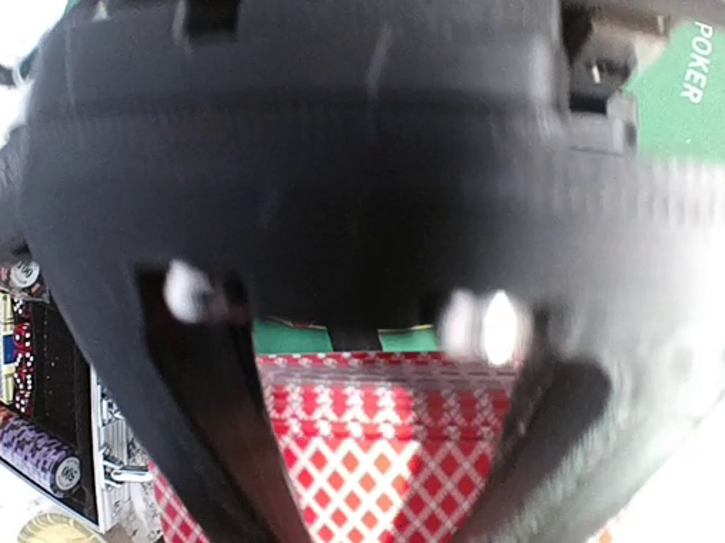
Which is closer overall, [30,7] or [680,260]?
[680,260]

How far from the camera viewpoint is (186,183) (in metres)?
0.033

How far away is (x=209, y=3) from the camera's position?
0.116 feet

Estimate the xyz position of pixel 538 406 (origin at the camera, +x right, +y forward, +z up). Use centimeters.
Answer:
(1.4, 3.7, -1.1)

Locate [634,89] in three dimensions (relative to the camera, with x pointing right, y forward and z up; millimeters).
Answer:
(132, 197, 89)

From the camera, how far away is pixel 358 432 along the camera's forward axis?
52mm

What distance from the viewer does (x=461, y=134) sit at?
29mm

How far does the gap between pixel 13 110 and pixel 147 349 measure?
416 millimetres

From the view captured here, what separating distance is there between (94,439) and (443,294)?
1.006 feet

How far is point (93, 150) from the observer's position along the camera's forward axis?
3.4 centimetres

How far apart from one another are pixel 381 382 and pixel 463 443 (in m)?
0.012

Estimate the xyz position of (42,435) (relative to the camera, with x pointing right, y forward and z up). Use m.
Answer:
(-0.237, 0.289, -0.122)

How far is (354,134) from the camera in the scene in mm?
30

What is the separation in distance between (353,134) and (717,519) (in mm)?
299

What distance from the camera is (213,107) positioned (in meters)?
0.032

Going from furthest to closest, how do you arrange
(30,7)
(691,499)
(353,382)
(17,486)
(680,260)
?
(17,486) > (30,7) > (691,499) > (353,382) > (680,260)

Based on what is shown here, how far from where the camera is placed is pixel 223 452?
4.4cm

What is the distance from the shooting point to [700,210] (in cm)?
2.6

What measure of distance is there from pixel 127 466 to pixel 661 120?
1.206ft

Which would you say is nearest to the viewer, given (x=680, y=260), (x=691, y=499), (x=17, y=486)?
(x=680, y=260)

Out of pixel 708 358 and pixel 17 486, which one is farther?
pixel 17 486

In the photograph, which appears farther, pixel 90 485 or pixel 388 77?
pixel 90 485

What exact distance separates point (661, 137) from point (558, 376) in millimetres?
218
